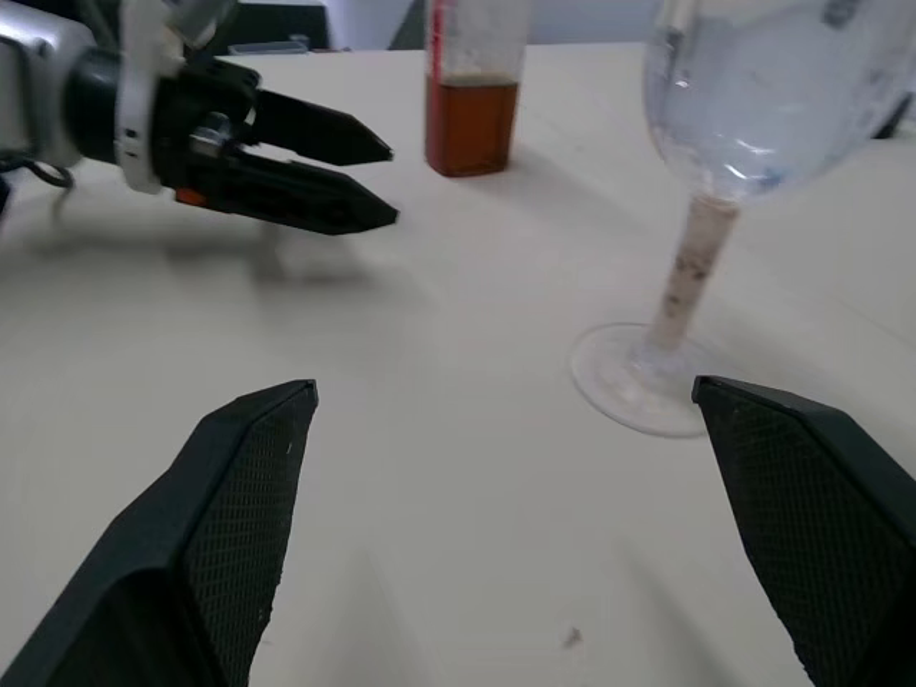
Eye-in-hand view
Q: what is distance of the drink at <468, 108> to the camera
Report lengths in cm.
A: 36.9 centimeters
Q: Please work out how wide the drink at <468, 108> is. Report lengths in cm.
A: 6.0 centimeters
